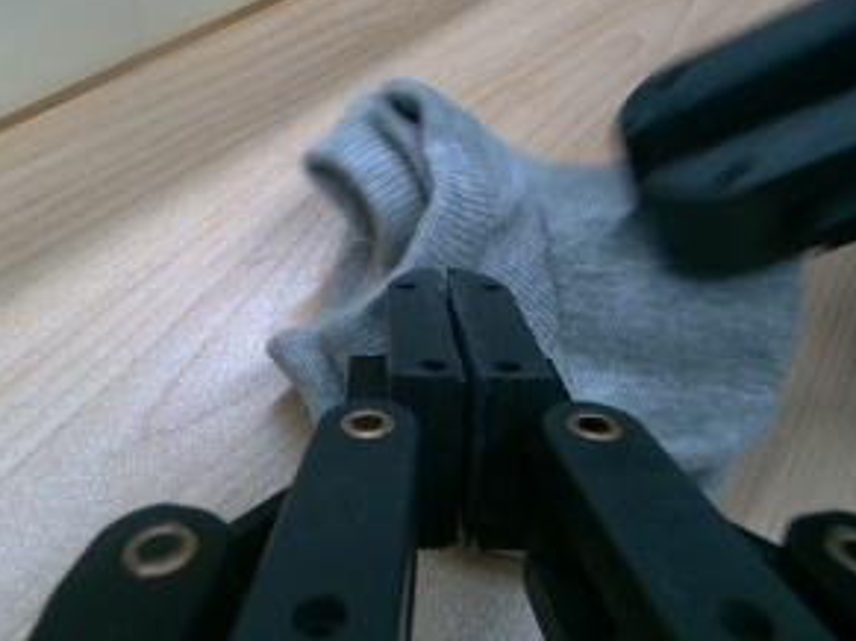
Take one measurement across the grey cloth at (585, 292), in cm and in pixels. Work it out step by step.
Physical size: about 8.6 cm
Edge pixels: (346, 245), (793, 334)
Size in pixels = sqrt((793 - 346)^2 + (334 - 245)^2) = 456 px
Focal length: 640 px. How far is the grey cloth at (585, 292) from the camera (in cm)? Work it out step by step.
Depth = focal length * physical size / size in pixels = 640 * 8.6 / 456 = 12.1 cm
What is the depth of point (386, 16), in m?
0.202
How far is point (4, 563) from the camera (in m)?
0.095
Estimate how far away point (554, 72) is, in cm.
19.8
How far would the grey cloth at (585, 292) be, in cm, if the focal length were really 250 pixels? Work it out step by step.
Depth = focal length * physical size / size in pixels = 250 * 8.6 / 456 = 4.7 cm
